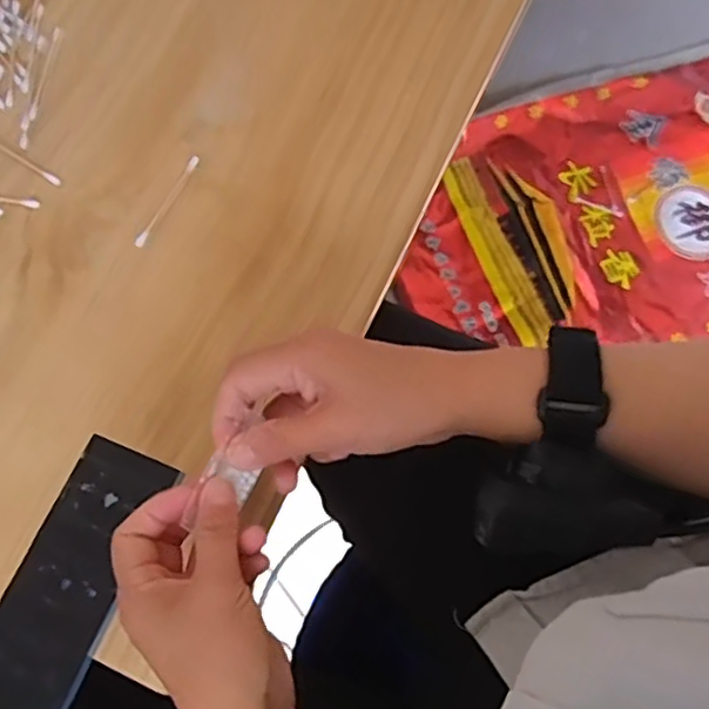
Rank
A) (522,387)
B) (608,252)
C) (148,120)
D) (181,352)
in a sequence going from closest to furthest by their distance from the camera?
(522,387), (181,352), (148,120), (608,252)

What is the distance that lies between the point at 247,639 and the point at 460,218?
89.3 centimetres

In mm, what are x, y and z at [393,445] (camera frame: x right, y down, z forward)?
(17, 42, 331)

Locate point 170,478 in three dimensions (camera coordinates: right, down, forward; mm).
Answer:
(-110, 74, 416)

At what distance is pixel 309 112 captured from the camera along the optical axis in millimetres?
504

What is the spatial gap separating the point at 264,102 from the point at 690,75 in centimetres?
94.4

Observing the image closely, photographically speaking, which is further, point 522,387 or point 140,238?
point 140,238

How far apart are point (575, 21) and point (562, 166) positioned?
0.864 feet

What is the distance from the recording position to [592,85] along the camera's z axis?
4.016 ft

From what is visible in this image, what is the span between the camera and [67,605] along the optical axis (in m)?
0.39

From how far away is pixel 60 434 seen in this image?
1.351 feet

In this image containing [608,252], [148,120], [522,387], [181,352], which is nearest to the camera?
[522,387]

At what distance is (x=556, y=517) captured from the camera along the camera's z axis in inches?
12.43

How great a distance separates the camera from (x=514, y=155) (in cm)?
113.6

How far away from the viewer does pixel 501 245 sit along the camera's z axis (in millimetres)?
1085

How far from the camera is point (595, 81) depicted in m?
1.23

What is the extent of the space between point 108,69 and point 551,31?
91.6 cm

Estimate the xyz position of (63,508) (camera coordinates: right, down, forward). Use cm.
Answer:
(-17.0, 9.0, 40.1)

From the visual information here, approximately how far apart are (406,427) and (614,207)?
35.88 inches

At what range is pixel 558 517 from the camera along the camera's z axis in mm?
316

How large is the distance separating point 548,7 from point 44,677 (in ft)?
3.96

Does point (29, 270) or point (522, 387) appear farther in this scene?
point (29, 270)
